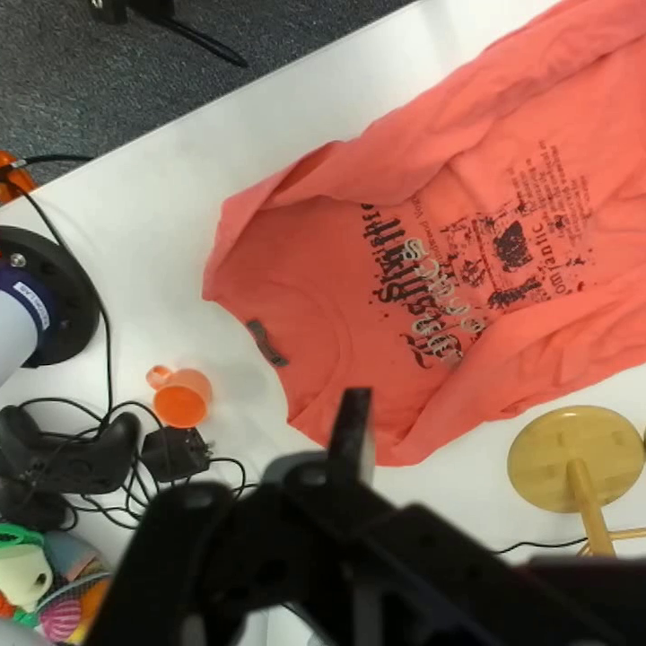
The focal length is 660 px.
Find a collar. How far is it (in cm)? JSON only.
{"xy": [332, 336], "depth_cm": 71.2}
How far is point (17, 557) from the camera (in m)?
0.796
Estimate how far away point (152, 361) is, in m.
0.736
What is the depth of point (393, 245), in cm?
66.6
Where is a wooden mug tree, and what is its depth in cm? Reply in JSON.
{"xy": [576, 449], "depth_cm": 78.9}
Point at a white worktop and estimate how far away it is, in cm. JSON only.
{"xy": [239, 144], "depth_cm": 61.8}
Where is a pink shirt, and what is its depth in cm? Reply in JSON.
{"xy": [490, 237], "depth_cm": 66.4}
